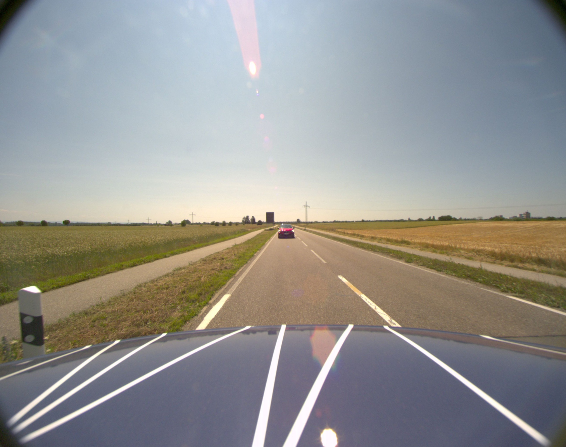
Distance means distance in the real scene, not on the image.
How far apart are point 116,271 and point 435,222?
93725mm

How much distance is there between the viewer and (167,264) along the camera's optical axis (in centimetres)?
1044

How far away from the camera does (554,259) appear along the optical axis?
8.84m

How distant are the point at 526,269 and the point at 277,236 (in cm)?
2107

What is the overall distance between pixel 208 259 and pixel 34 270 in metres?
6.11

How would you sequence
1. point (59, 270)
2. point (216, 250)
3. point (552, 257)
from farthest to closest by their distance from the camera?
point (216, 250) → point (552, 257) → point (59, 270)

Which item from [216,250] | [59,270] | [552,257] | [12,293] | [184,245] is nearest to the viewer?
[12,293]

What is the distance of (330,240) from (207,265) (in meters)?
12.6

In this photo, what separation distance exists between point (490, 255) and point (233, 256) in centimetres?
1451

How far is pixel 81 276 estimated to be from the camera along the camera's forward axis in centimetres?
786

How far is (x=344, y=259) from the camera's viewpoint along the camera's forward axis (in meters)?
8.97

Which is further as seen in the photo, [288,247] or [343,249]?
[288,247]

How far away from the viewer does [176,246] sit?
53.4 ft

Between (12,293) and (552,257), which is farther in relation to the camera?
(552,257)

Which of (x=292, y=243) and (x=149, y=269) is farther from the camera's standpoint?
(x=292, y=243)

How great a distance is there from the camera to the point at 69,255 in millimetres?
9108

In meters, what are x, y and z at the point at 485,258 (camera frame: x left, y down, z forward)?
(-11.63, 1.91, 11.47)

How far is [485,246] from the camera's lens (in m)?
12.4

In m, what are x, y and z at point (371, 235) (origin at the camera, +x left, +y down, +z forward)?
(-11.79, 1.38, 26.95)

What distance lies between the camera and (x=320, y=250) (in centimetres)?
1201

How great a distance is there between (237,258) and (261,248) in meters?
3.97

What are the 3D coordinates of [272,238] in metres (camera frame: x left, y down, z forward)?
(1.34, 1.49, 22.70)

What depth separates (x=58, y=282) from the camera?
703cm
